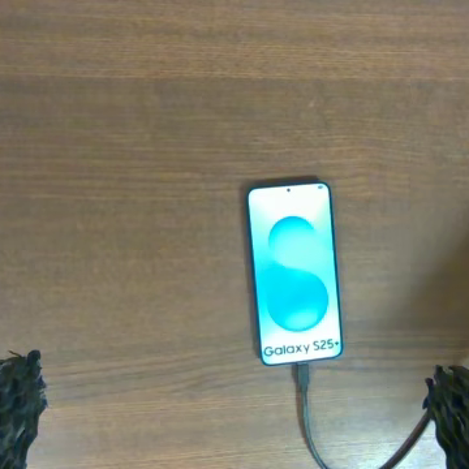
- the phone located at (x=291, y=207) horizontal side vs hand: Right
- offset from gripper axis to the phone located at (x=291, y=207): 0.041 m to the right / 0.070 m down
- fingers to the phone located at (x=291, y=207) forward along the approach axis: 0.275 m
